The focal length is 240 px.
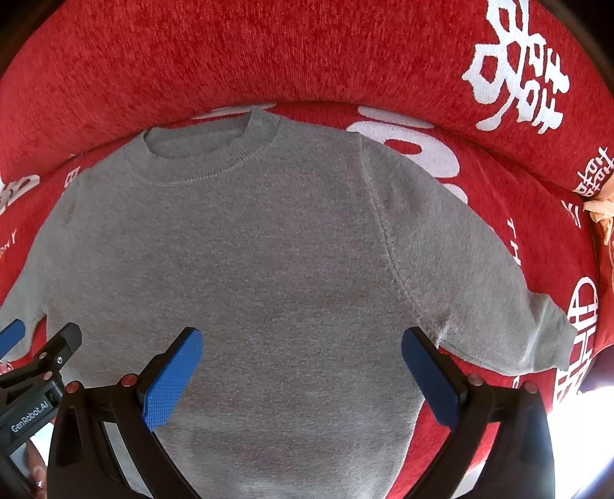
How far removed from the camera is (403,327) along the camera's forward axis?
0.574 ft

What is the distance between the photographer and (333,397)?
164 millimetres

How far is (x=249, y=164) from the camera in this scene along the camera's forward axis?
0.203m

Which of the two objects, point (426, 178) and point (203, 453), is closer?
point (203, 453)

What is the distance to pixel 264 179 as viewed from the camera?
7.83 inches

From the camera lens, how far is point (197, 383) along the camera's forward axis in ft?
0.530

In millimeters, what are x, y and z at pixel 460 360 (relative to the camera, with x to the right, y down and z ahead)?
(155, 97, 179)

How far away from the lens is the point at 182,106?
210 mm

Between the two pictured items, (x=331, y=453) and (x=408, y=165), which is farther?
(x=408, y=165)

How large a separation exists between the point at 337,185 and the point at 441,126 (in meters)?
0.191

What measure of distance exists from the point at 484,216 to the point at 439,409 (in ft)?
0.827

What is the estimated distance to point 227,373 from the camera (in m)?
0.164

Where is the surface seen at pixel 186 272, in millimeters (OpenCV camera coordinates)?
(-95, 9, 178)

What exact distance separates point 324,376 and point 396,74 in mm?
287

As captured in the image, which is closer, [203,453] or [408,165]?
[203,453]

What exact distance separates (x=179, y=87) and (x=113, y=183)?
13.5 cm

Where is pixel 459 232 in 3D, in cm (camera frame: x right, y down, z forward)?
(15.8, -2.9, 19.8)

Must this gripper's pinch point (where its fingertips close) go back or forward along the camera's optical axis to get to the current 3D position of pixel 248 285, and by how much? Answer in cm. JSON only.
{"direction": "forward", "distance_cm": 4.9}

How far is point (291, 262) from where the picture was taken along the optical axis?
18.3cm

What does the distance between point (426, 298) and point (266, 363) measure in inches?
5.56

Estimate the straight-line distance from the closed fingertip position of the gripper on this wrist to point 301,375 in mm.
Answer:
63

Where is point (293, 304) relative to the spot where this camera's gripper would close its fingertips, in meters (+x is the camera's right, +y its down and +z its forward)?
(-0.008, -0.004, 0.046)

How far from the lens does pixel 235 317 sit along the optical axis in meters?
0.172

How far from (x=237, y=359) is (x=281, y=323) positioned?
4.5 cm

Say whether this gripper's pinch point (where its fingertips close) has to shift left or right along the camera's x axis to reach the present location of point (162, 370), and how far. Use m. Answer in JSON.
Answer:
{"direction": "left", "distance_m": 0.053}
